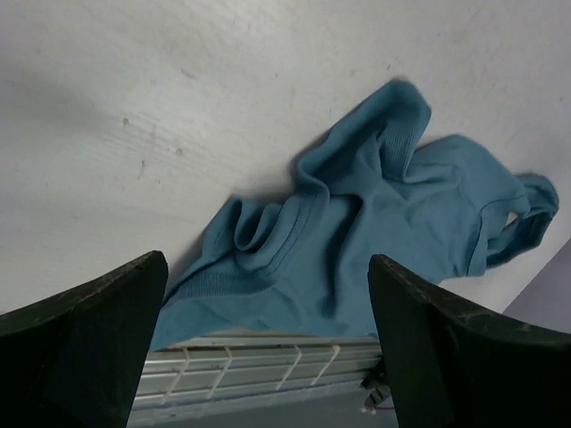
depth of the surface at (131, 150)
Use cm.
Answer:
About 20.2 centimeters.
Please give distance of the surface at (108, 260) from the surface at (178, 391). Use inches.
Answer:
~7.4 inches
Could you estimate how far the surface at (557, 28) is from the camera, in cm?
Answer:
That's 33.0 centimeters.
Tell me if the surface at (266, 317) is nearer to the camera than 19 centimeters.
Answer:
No
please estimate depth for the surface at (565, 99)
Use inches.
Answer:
The camera is 16.0 inches from the surface at (565, 99).
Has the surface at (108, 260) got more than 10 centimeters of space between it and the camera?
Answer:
Yes
